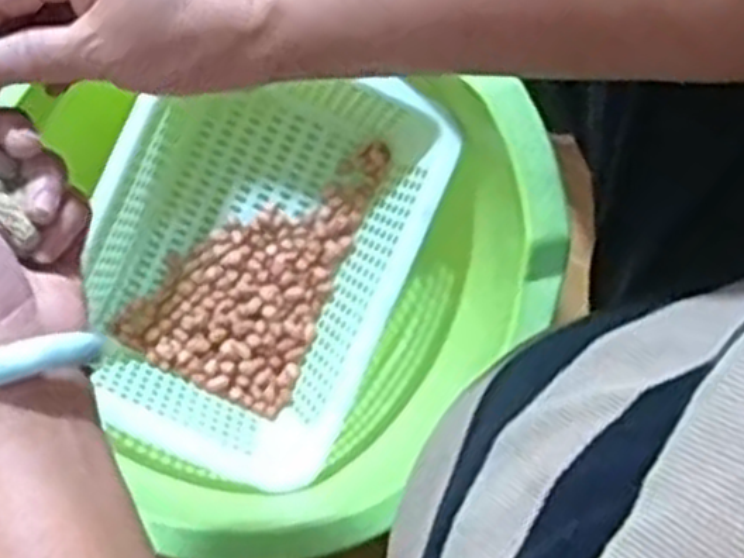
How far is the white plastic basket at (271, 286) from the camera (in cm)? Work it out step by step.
Edges: (276, 83), (276, 492)
Actual span ≈ 29.8 cm
Span in the image = 492 - 83 = 409 px
Focal length ≈ 1050 px
Distance from the camera = focal length × actual span / span in the image = 1050 × 29.8 / 409 = 76.5 cm
